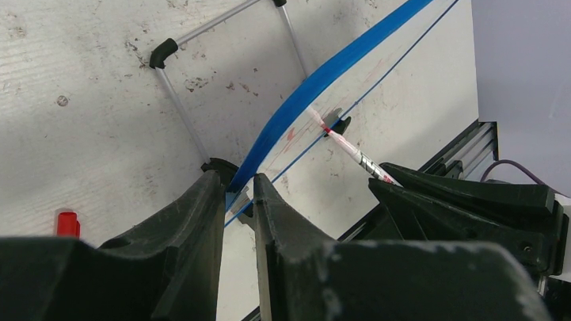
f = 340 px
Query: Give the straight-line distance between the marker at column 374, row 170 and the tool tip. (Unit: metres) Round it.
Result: 0.18 metres
